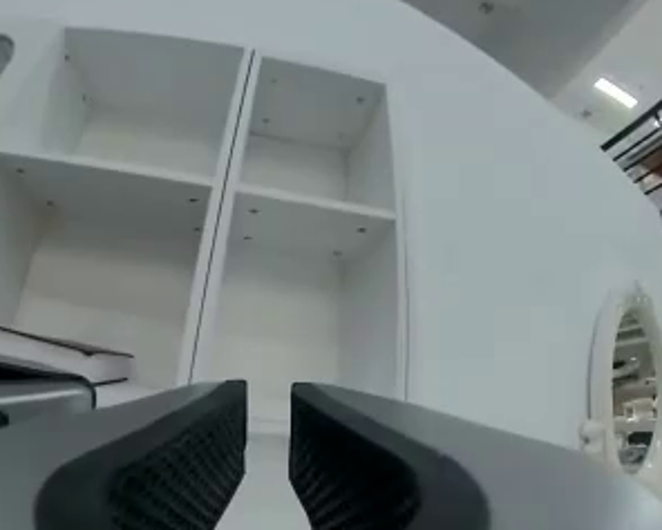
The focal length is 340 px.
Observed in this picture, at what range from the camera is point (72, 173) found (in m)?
0.423

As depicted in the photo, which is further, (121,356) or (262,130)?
(262,130)

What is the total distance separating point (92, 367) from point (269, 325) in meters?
0.344

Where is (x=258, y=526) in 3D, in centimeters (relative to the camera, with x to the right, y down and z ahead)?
(-12.1, 50.2, 55.7)

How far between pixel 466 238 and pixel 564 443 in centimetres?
62.8

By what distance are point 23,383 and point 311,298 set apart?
0.569 m

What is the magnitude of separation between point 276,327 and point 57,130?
2.021ft

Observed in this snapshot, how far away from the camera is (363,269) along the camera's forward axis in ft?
2.043

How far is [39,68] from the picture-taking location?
16.15 inches

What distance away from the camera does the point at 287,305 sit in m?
0.671

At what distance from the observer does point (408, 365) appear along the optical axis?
46.7cm

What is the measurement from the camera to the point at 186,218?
560 millimetres

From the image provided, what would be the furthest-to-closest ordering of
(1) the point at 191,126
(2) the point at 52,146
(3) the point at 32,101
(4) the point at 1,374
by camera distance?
1. (1) the point at 191,126
2. (2) the point at 52,146
3. (3) the point at 32,101
4. (4) the point at 1,374

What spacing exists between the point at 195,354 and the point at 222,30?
3.072ft

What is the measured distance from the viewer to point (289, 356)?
2.122 ft

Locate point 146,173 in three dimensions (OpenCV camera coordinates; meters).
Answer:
(-0.266, -0.131, 0.430)

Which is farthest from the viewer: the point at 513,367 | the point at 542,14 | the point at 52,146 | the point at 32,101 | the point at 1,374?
the point at 542,14

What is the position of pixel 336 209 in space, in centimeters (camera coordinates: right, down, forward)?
(0.9, -8.4, 50.9)

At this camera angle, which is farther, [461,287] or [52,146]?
[461,287]

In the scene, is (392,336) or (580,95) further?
(580,95)

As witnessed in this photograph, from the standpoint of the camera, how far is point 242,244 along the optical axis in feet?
2.184

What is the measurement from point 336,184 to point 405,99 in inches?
16.45

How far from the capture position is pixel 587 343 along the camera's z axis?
923 millimetres
